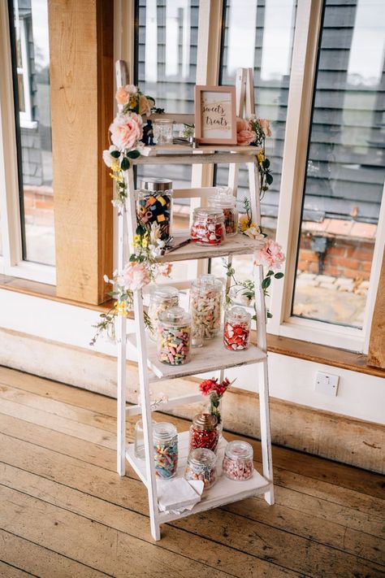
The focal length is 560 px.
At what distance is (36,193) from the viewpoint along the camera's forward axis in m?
3.05

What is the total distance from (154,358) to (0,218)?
152cm

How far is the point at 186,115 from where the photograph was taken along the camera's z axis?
1976 millimetres

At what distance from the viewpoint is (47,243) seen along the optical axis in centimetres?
313

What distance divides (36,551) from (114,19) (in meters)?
2.21

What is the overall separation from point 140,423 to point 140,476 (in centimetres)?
20

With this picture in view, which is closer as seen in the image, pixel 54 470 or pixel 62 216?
pixel 54 470

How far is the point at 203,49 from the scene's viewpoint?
2.41 meters

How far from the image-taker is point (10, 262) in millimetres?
3141

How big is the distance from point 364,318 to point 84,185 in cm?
142

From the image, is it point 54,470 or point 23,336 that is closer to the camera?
point 54,470

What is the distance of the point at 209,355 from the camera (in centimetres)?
207

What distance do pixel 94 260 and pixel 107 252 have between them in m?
0.10

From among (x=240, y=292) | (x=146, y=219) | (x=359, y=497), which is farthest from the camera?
(x=240, y=292)

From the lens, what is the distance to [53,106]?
8.60 ft

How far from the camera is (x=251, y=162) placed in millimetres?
2010

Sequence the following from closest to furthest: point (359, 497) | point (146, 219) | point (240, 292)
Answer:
point (146, 219), point (359, 497), point (240, 292)

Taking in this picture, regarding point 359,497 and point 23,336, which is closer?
point 359,497

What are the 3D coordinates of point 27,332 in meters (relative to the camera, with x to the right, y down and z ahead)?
(-0.91, 0.24, 3.07)

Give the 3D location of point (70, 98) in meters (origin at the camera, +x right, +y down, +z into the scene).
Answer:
(-0.56, -0.87, 2.57)

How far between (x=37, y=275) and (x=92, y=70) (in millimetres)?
1165

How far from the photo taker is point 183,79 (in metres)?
2.58

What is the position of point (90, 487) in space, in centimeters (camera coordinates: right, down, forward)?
(-41, 80, 225)
